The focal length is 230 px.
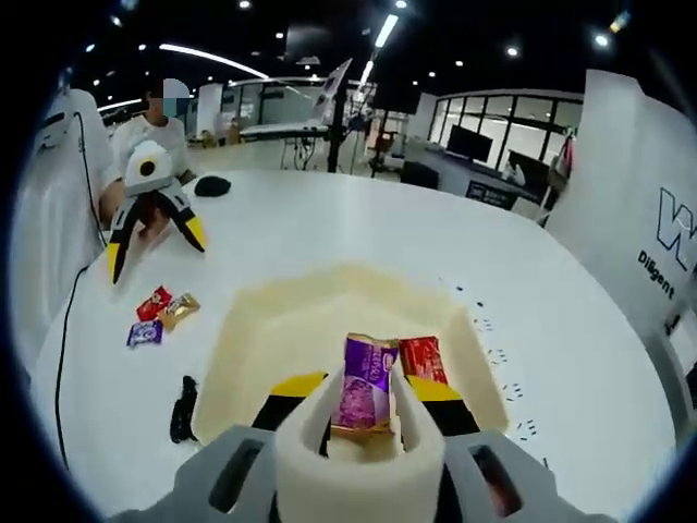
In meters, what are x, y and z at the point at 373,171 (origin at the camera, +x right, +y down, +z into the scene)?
(0.166, -1.581, 3.378)

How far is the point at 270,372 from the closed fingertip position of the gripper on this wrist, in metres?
0.084

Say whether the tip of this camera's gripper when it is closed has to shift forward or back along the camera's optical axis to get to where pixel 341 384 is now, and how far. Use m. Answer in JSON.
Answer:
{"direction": "back", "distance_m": 0.026}

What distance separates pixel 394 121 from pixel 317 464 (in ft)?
16.742

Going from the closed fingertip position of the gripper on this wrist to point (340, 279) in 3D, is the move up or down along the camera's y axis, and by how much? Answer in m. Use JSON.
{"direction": "up", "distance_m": 0.049}

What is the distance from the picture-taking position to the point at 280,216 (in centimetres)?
36.2

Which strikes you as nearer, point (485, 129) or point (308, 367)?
point (308, 367)

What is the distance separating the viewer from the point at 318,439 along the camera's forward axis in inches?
2.59

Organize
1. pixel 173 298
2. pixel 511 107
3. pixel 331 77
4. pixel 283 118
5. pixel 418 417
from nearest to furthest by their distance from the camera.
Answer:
1. pixel 418 417
2. pixel 173 298
3. pixel 331 77
4. pixel 511 107
5. pixel 283 118

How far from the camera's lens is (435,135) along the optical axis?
198.76 inches

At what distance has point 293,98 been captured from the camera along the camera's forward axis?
3.976m

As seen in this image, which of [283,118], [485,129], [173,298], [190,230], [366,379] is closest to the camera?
[366,379]

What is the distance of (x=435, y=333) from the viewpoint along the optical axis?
20.0cm

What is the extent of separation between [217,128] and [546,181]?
661.3cm

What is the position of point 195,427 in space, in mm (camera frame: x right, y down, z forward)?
(-92, 86, 80)

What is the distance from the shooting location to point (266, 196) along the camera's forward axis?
0.425 m

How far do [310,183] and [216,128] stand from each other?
235.02 inches

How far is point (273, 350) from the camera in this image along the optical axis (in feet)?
0.543

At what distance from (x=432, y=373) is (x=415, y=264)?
7.04 inches

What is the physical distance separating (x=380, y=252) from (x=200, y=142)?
6.249m

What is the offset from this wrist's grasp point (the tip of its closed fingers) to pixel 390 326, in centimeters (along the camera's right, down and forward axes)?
(1.4, -0.6, 7.6)

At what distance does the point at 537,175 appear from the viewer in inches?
79.75

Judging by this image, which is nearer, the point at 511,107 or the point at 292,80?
the point at 511,107

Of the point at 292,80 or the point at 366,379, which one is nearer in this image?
the point at 366,379

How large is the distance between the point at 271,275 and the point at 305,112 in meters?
5.520

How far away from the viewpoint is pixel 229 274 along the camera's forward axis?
9.05 inches

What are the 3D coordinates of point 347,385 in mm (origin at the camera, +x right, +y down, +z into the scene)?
(-8, 60, 111)
